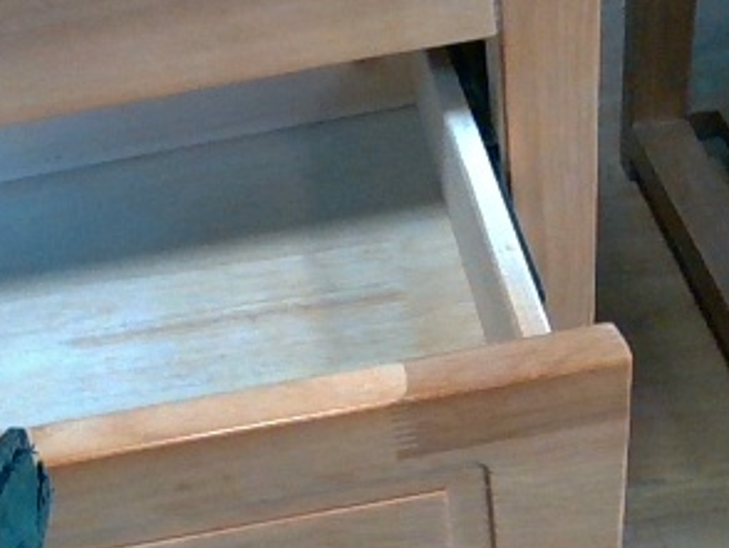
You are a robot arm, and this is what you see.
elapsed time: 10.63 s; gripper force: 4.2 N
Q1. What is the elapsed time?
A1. 10.63 s

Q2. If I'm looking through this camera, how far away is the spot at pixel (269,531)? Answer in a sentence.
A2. It's roughly 11.4 inches from the lens.

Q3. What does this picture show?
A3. It shows an open, empty wooden drawer seen from above.

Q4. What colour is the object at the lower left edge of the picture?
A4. Dark teal

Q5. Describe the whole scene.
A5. A light wooden drawer is pulled out of a piece of wooden furniture, and the part of its inside that can be seen is empty. Part of a dark teal object is at the lower left edge. Some darker wooden framework stands on the right, beyond the furniture.

